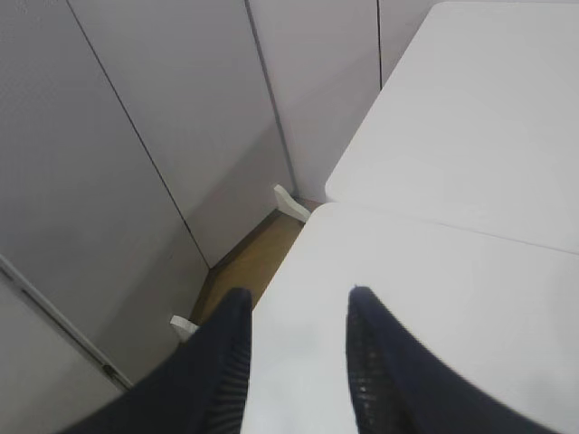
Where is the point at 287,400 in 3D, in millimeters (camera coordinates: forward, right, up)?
(374, -3, -166)

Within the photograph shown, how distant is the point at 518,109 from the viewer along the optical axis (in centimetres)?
59.5

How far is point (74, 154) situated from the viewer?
816 millimetres

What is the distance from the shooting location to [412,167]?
55.0cm

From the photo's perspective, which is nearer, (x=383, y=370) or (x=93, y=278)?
(x=383, y=370)

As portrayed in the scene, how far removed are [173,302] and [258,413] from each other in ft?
2.705

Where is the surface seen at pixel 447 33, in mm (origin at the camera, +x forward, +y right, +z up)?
(780, 272, 292)

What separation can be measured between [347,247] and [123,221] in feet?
2.069

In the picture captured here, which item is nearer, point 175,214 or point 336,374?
point 336,374

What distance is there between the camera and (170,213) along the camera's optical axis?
3.599 ft

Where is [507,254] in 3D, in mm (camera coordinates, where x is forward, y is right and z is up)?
(436, 211, -51)

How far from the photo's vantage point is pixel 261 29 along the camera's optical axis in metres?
1.116

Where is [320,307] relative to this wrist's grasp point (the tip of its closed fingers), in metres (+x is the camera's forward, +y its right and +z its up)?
(0.310, 0.027, -0.071)

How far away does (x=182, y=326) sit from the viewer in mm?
1135

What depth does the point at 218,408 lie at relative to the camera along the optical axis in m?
0.076

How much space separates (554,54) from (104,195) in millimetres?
824

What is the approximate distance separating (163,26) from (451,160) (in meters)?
0.662

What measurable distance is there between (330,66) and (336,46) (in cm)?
5.8

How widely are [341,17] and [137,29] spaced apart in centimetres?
44.0

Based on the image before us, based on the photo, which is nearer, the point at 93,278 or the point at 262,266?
the point at 93,278

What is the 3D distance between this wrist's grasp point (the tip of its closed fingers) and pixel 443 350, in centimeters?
30.4

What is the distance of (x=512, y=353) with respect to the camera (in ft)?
1.205

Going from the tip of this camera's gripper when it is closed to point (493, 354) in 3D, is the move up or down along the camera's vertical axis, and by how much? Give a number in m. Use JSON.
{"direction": "down", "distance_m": 0.094}

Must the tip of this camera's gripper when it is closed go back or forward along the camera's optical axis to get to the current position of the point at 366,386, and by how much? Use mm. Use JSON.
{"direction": "back", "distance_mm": 25}

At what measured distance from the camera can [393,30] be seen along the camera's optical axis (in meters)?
0.976

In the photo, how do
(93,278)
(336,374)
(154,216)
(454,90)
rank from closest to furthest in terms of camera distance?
(336,374) → (454,90) → (93,278) → (154,216)

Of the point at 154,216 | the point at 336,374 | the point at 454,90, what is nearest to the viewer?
the point at 336,374
